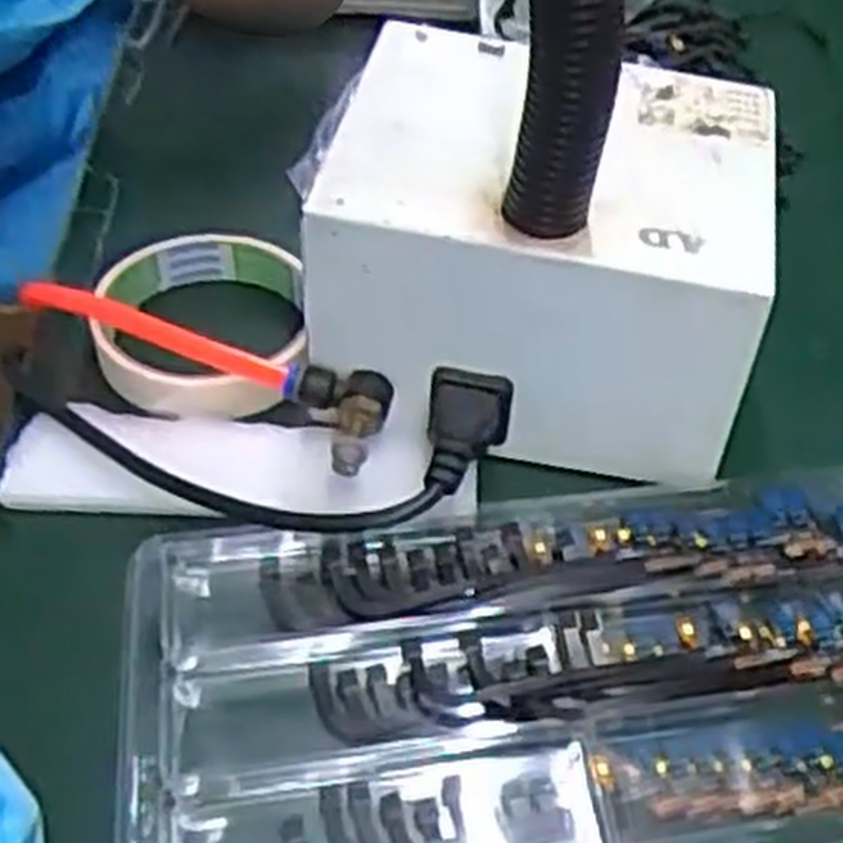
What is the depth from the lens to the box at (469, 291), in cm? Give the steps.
Edges: (303, 213), (775, 300)
Physical size across the line of sight ~ 18.1 cm
Apparent size = sqrt((775 - 303)**2 + (300 - 213)**2) = 480 px
Focal length ~ 1200 px
Distance from the camera = focal length * physical size / apparent size = 1200 * 18.1 / 480 = 45.2 cm
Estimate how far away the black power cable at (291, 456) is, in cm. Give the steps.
Edges: (22, 400), (511, 403)
Physical size across the line of sight ~ 16.9 cm
Apparent size = sqrt((511 - 22)**2 + (403 - 400)**2) = 489 px
Distance from the camera = focal length * physical size / apparent size = 1200 * 16.9 / 489 = 41.5 cm
